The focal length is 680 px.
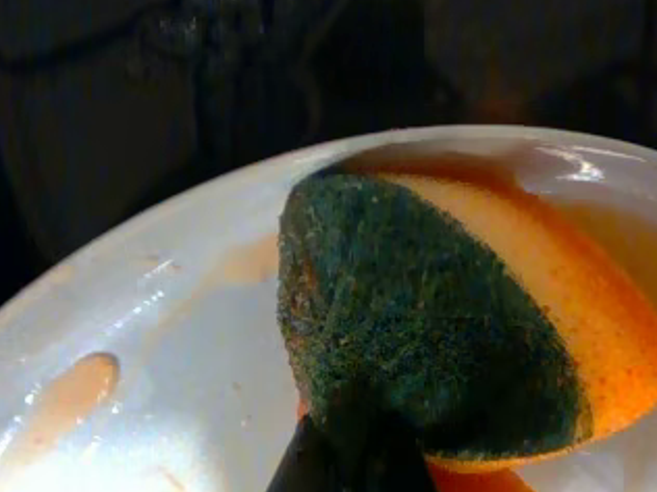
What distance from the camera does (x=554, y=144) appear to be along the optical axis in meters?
0.104

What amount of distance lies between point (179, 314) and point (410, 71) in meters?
0.054

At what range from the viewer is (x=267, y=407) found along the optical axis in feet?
0.383

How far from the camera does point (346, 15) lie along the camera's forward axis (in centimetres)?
10.4

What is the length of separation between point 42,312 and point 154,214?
0.023 meters

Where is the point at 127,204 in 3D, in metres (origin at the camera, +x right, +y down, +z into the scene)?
(-0.033, -0.007, 0.112)

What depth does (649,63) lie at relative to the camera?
4.20 inches

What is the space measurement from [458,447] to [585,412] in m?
0.019

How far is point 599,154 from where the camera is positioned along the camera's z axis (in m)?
0.104

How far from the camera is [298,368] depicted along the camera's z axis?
92 mm

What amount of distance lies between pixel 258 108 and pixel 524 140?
42 mm

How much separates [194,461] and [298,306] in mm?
44

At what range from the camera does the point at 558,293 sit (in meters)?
0.095

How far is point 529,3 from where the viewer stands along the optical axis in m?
0.104

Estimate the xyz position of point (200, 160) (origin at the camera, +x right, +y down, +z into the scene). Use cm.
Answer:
(-2.1, -1.4, 11.0)

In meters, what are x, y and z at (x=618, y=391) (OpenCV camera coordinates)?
(0.043, 0.021, 0.098)

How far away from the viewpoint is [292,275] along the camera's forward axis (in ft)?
0.306

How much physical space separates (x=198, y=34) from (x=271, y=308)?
4.5 cm
